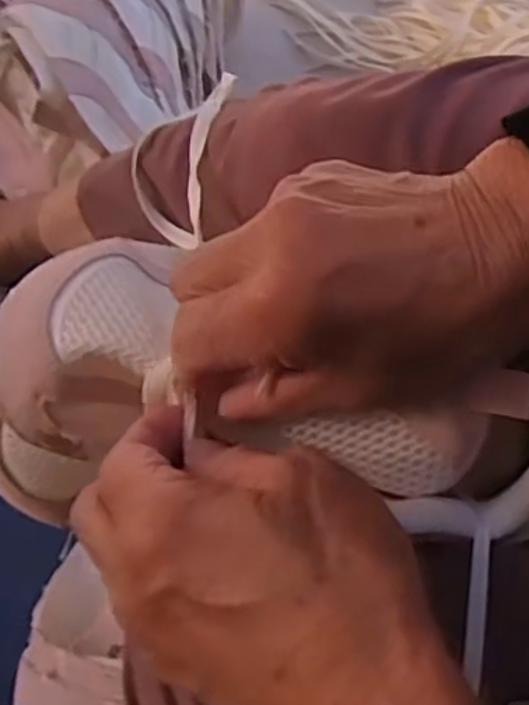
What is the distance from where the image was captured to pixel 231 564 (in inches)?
8.40

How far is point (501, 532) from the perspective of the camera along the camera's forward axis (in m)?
0.280

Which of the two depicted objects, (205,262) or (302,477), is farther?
(205,262)

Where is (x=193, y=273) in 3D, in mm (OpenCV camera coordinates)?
(-21, -25, 252)

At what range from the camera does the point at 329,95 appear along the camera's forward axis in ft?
1.031

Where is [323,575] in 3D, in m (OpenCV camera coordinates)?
(0.014, 0.051, 0.204)

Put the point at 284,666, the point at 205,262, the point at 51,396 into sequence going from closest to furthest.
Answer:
the point at 284,666, the point at 205,262, the point at 51,396

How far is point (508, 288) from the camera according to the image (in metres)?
0.223

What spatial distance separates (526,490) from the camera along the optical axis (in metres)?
0.280

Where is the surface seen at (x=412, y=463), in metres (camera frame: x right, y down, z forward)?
(0.050, 0.036, 0.284)

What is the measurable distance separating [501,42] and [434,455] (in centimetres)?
51.4

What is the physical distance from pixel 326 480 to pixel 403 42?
0.596 m

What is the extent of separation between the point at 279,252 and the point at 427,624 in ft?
0.318

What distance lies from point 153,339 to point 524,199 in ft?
0.439

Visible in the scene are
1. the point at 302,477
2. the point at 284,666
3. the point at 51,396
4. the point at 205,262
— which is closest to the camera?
the point at 284,666

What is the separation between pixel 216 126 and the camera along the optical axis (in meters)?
0.387

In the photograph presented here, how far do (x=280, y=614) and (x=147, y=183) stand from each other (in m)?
0.281

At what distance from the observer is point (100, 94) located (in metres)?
0.584

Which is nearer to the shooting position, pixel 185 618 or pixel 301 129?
pixel 185 618

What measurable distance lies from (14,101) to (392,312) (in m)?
0.564

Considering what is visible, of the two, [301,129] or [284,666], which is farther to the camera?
[301,129]

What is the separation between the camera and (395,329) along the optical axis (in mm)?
223

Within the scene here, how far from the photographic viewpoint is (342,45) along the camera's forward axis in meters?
0.745
